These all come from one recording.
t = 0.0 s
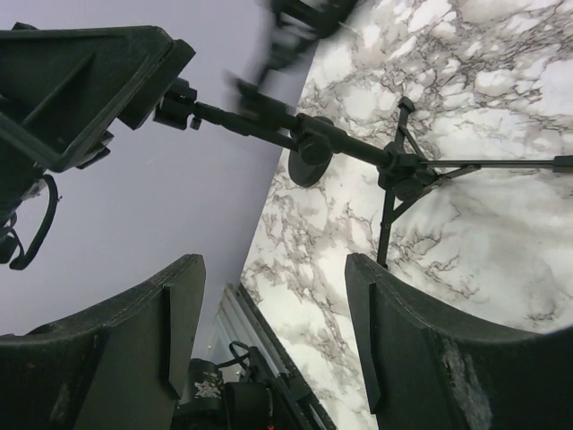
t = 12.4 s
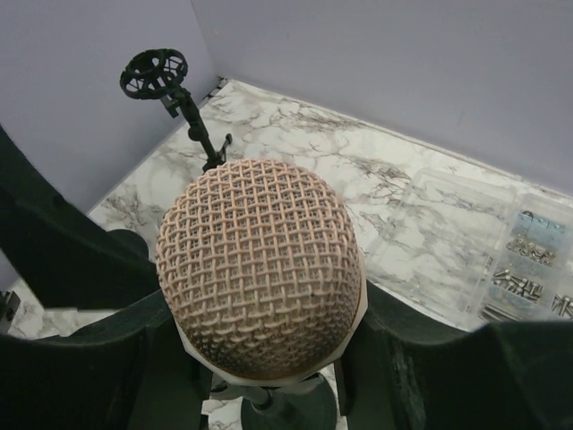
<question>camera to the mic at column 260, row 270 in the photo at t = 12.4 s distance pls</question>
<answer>About 0.070 m from the camera.</answer>
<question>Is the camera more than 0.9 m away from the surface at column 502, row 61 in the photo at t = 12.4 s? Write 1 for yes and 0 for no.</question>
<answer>0</answer>
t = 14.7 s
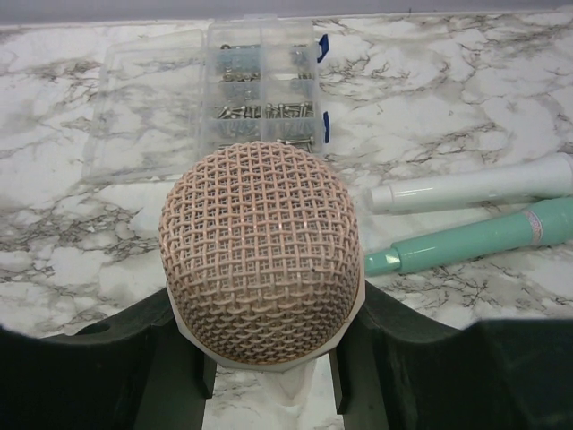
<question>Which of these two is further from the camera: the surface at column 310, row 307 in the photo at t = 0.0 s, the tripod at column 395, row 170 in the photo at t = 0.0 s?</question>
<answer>Looks like the surface at column 310, row 307 in the photo at t = 0.0 s.</answer>
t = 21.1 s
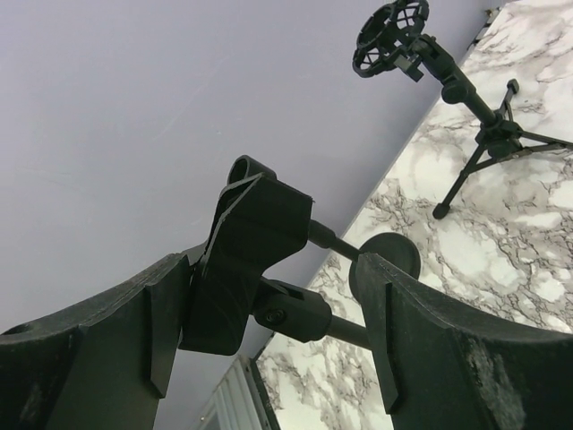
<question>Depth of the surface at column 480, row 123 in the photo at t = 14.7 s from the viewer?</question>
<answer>It's 0.425 m away.</answer>
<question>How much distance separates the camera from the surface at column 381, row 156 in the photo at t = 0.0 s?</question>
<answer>The depth is 0.267 m.</answer>
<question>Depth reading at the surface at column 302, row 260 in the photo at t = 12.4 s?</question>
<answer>Approximately 0.072 m.</answer>
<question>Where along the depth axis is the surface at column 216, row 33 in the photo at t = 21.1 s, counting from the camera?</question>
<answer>0.456 m or so.</answer>
